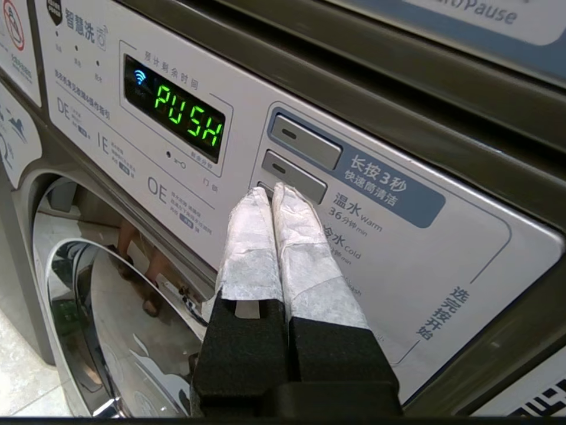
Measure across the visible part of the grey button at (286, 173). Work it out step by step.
Real span ≈ 2.7 cm
Edge pixels: (263, 159), (324, 195)
Span in the image = √((324 - 263)² + (195 - 159)²) = 71 px
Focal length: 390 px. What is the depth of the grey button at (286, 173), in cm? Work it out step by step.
Depth = focal length × real span / span in the image = 390 × 2.7 / 71 = 14.8 cm
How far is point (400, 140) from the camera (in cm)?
12.2
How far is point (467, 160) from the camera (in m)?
0.11
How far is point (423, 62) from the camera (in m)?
0.11
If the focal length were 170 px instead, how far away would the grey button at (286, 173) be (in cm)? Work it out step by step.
Depth = focal length × real span / span in the image = 170 × 2.7 / 71 = 6.5 cm
